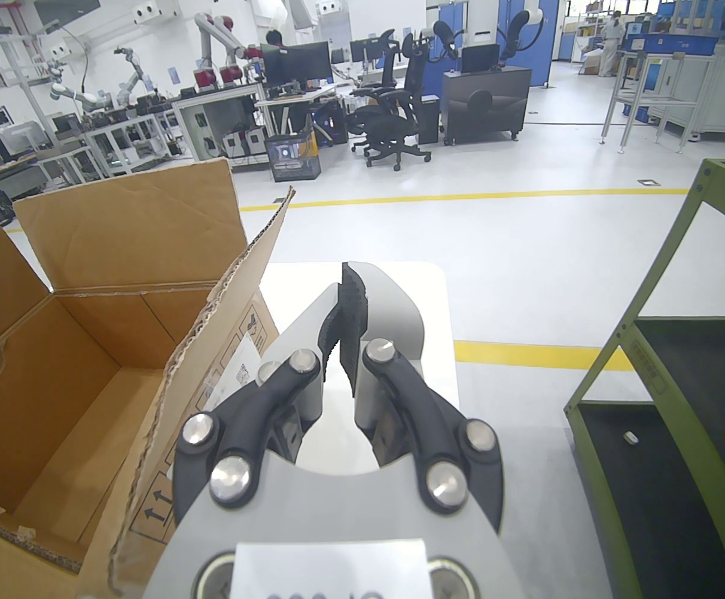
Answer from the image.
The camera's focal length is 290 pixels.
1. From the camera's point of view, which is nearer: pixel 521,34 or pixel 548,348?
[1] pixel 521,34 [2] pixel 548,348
2
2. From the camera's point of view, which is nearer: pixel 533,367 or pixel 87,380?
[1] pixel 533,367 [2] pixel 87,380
2
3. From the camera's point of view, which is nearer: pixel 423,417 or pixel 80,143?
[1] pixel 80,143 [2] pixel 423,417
2
